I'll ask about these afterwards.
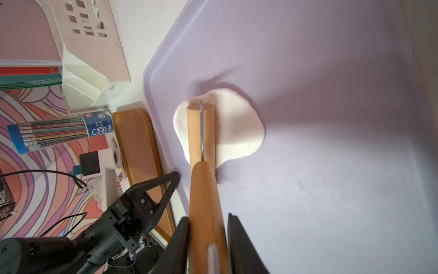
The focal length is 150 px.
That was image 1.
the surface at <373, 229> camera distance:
10.6cm
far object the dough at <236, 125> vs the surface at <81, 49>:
the surface at <81, 49>
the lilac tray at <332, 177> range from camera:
11.5cm
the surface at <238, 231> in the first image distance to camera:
6.6cm
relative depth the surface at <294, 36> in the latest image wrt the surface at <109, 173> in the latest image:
-14.1cm
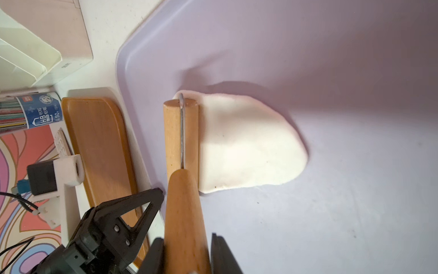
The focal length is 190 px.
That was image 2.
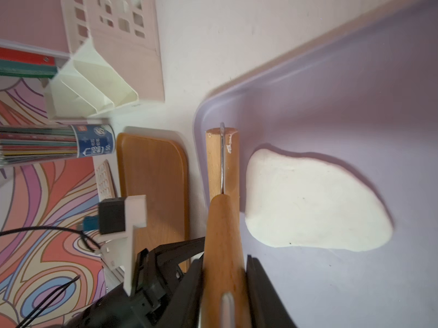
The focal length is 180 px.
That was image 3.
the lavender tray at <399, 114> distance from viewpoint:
12.2cm
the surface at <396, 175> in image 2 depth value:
12.0cm
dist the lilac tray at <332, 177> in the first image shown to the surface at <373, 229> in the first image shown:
3.9cm
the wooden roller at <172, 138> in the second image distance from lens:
15.9cm
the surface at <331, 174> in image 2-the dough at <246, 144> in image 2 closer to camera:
the surface at <331, 174> in image 2
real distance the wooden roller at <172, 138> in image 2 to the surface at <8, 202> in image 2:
65.8cm
